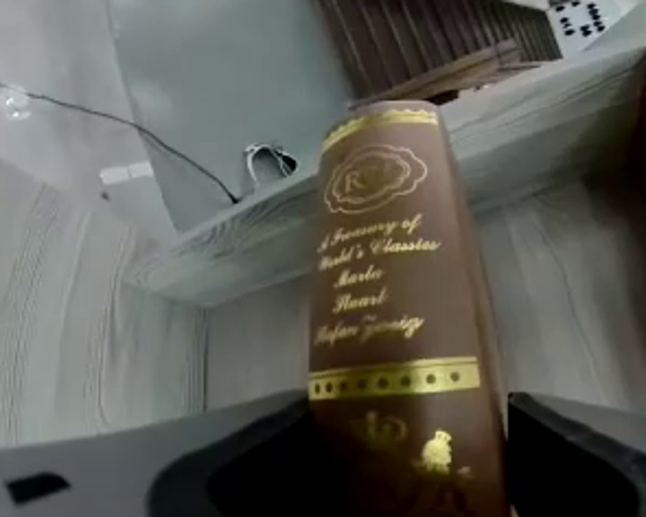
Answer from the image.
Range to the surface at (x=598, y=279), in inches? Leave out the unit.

7.8

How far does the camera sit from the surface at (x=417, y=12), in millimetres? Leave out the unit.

2670

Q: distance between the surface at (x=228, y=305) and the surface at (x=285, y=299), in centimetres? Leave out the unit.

10.2

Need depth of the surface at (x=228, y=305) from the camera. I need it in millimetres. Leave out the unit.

448

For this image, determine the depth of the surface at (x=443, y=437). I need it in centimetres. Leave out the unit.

7.0

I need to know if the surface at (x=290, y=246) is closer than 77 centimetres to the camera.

Yes

